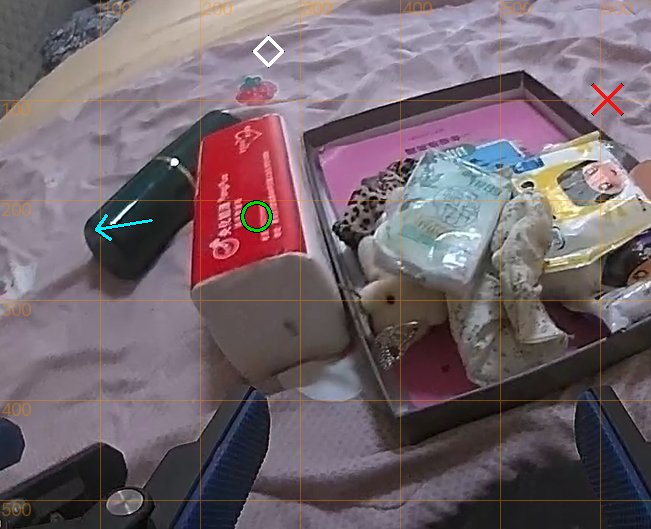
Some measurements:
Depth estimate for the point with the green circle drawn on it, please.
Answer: That's 12.2 in.
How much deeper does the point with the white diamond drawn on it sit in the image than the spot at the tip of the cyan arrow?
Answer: The point with the white diamond drawn on it sits 12.5 in further back.
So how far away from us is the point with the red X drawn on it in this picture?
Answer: Depth: 16.6 in.
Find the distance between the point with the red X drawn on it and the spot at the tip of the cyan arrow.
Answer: 18.6 in or so.
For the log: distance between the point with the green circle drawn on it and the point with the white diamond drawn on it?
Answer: The distance is about 20.6 in.
